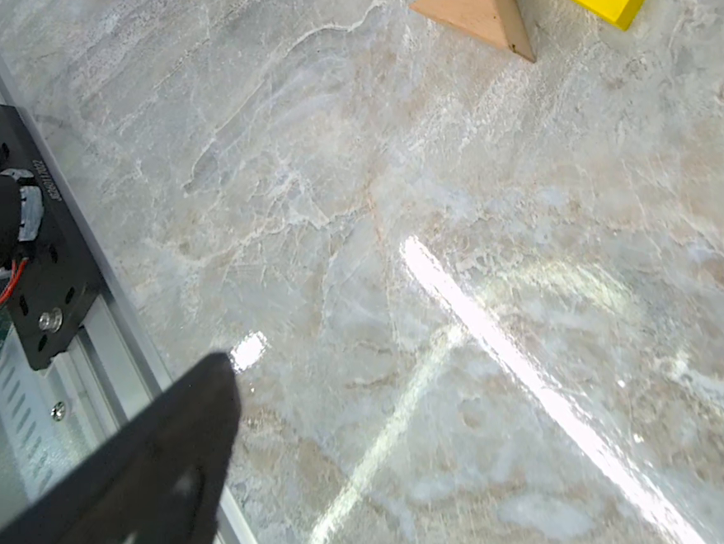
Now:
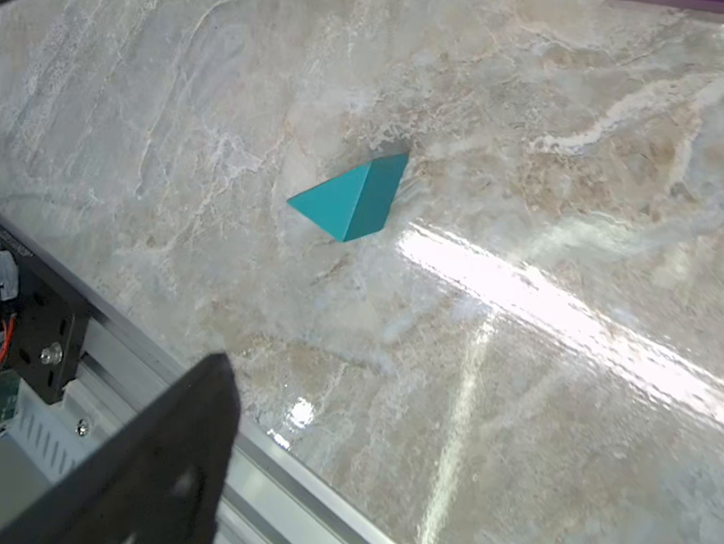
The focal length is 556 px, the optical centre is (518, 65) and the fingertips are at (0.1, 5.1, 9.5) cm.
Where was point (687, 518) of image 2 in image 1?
out of view
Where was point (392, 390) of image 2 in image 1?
out of view
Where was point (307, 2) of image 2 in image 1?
[429, 70]
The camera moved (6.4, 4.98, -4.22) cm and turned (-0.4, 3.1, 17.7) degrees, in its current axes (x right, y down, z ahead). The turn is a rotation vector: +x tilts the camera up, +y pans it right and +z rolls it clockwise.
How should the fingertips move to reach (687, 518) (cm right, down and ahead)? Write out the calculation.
Same point in image 1: out of view, so can't triangulate
Estimated depth ~ 21.7 cm
Right of the camera ~ 6.7 cm
Down from the camera ~ 16.6 cm
Offset = (right, down, depth) - fingertips = (6.7, 16.6, 21.7) - (0.1, 5.1, 9.5) = (6.6, 11.5, 12.2) cm
Is that point where the fingertips would close? no
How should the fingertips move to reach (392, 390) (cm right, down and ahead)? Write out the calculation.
Same point in image 1: out of view, so can't triangulate
Estimated depth ~ 27.7 cm
Right of the camera ~ -6.2 cm
Down from the camera ~ 15.1 cm
Offset = (right, down, depth) - fingertips = (-6.2, 15.1, 27.7) - (0.1, 5.1, 9.5) = (-6.3, 10.0, 18.2) cm
Is that point where the fingertips would close? no
